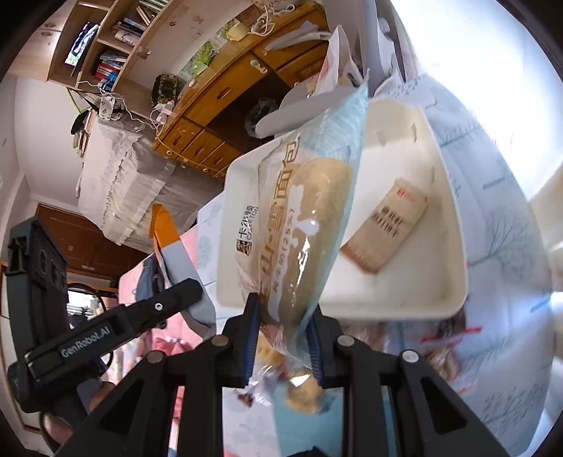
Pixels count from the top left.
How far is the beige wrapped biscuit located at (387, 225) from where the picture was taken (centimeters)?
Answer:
24.6 cm
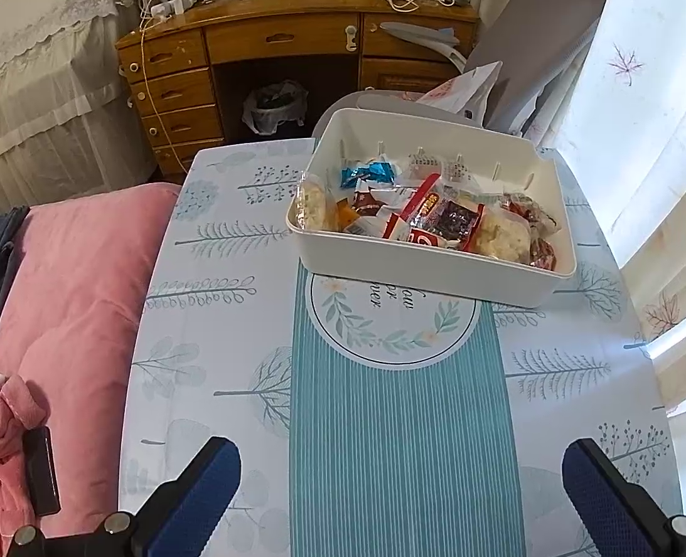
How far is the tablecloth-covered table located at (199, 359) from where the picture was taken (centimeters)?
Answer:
40.2 cm
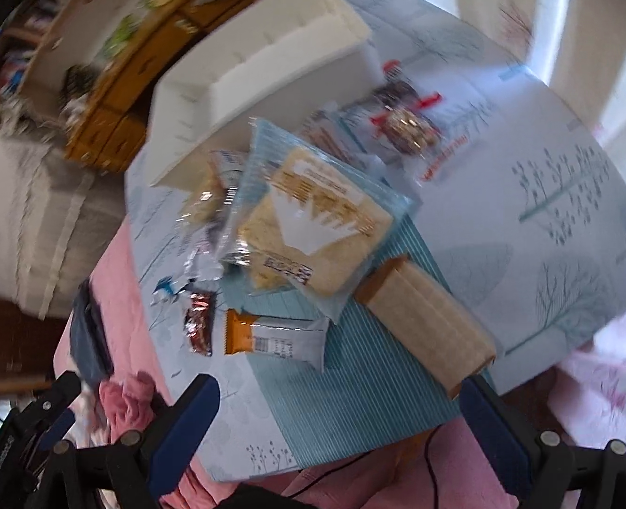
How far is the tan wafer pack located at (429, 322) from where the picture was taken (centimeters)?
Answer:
21.5 cm
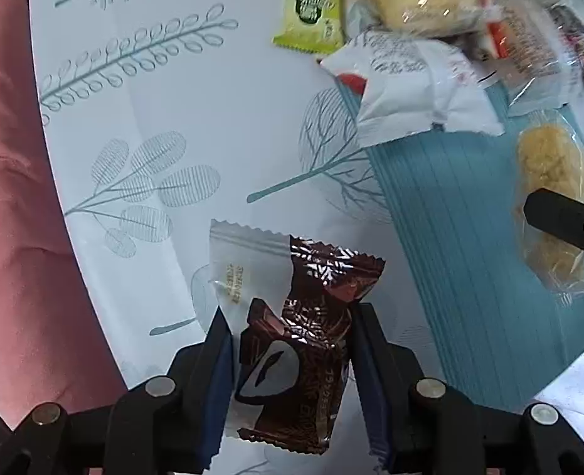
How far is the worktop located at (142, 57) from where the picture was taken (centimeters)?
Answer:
23.1 cm
